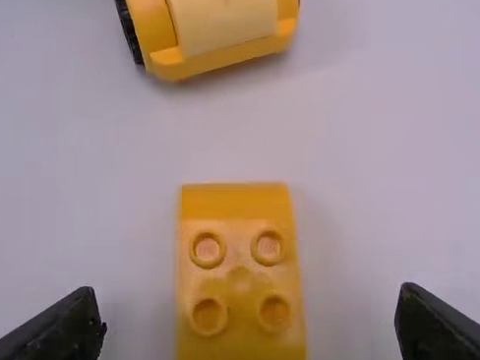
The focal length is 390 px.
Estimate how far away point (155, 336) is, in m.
0.110
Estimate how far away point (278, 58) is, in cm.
15.0
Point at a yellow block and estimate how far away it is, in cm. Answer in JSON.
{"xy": [241, 330], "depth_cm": 8.9}
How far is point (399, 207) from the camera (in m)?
0.130
